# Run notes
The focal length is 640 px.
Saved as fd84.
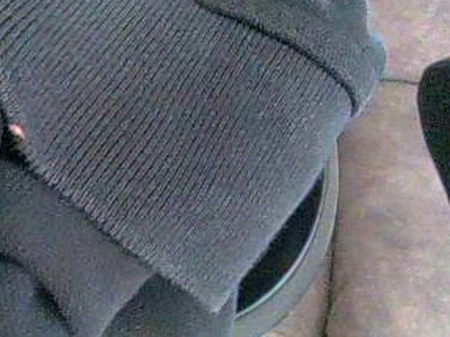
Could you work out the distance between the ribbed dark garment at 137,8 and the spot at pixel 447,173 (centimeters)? 5.6 centimeters
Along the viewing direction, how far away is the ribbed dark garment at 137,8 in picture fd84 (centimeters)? 10.6 centimeters
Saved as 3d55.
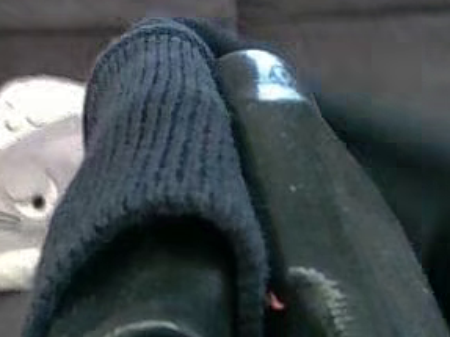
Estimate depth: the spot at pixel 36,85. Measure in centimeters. 99.8 centimeters
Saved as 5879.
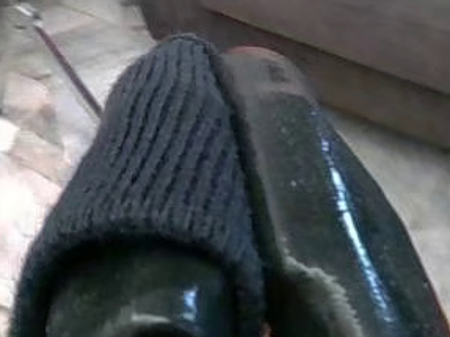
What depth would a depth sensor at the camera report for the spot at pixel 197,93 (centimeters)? 7.1 centimeters
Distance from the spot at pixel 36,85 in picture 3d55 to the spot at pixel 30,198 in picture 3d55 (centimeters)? 24.6 centimeters
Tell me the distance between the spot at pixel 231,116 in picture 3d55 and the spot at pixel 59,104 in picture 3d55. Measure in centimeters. 93.6 centimeters
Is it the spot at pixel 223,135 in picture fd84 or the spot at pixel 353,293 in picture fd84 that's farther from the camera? the spot at pixel 353,293 in picture fd84
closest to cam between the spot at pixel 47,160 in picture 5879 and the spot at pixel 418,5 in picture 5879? the spot at pixel 418,5 in picture 5879
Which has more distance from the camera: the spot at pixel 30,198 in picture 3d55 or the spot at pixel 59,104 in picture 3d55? the spot at pixel 59,104 in picture 3d55
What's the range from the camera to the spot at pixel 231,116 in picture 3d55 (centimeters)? 7.5 centimeters
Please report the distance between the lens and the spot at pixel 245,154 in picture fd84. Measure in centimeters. 11.2 centimeters
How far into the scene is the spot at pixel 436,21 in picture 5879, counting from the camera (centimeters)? 91.6 centimeters
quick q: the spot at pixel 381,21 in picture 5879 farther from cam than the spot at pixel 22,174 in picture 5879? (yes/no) no
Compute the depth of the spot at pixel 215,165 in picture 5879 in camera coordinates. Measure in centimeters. 6.6 centimeters
